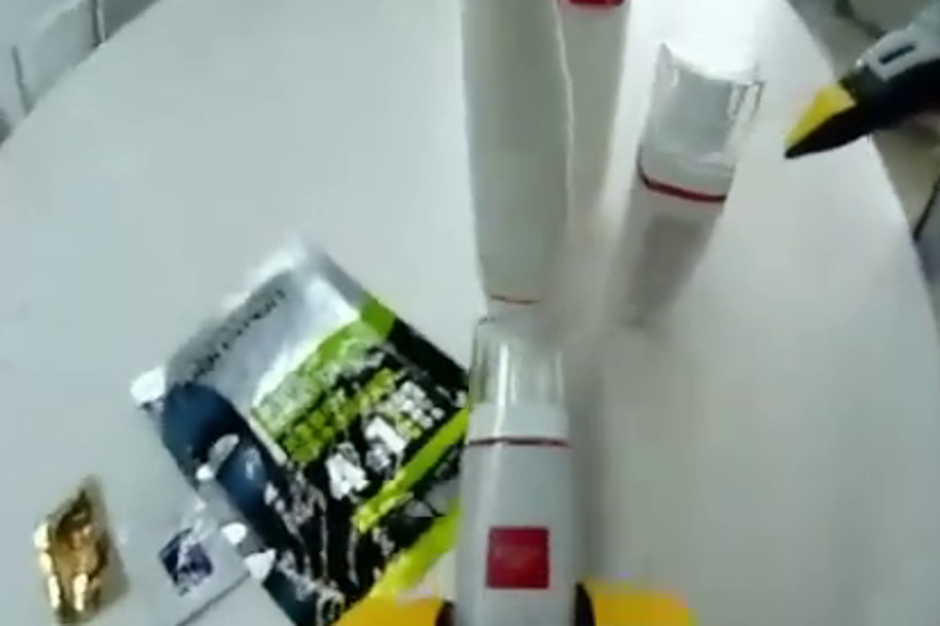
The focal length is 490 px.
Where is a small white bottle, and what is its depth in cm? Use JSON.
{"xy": [515, 563], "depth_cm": 10.2}
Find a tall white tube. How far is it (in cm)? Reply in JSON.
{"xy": [508, 76], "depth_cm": 8.8}
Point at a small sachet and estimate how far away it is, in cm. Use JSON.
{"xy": [208, 558], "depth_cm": 16.4}
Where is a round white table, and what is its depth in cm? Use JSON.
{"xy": [151, 167], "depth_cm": 29.4}
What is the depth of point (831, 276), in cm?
20.9
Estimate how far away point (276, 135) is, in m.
0.287
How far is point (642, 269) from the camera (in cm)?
15.8
